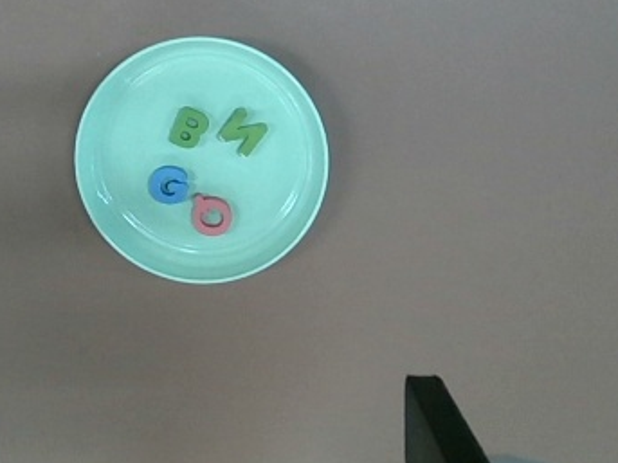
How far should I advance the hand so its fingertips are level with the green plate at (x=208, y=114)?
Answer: 0.401 metres.
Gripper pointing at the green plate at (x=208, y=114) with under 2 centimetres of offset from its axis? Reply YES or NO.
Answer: NO.
